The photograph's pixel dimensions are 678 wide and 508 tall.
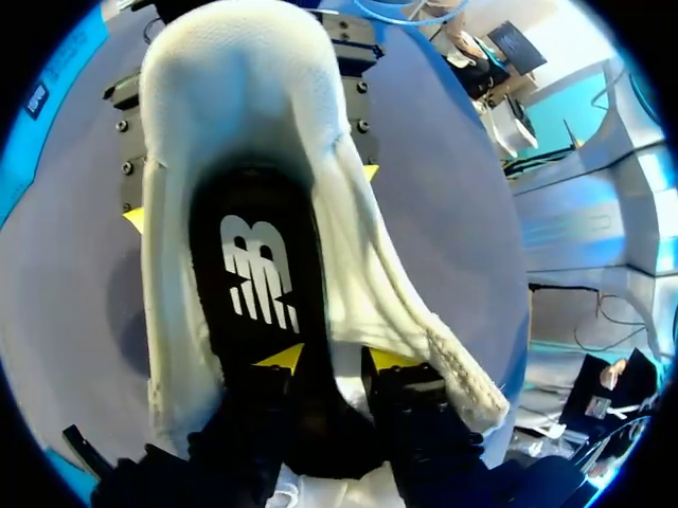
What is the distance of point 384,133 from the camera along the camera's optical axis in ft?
0.581

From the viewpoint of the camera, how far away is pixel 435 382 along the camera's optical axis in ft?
0.223

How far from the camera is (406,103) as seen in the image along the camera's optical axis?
193 millimetres

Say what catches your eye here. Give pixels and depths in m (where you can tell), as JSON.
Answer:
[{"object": "shoe", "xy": [244, 95]}, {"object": "black insole", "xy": [261, 275], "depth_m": 0.100}]

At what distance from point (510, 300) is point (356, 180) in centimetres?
27.1

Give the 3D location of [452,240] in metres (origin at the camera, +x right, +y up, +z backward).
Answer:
(0.108, 0.017, -0.190)

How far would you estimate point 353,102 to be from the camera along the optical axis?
82mm

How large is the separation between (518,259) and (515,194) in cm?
42.7

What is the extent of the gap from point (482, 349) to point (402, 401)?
202 millimetres

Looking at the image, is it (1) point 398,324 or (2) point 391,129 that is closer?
(1) point 398,324

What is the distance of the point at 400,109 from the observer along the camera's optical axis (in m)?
0.189

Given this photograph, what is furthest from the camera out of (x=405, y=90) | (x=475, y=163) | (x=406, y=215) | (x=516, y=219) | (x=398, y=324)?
(x=516, y=219)

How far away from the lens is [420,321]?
0.258 ft

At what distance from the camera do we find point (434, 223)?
0.185 meters

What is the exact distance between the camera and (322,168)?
75 mm

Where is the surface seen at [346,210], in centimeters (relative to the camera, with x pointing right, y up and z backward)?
(0.3, 1.7, -7.7)

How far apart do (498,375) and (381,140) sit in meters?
0.312

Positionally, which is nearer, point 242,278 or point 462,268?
point 242,278
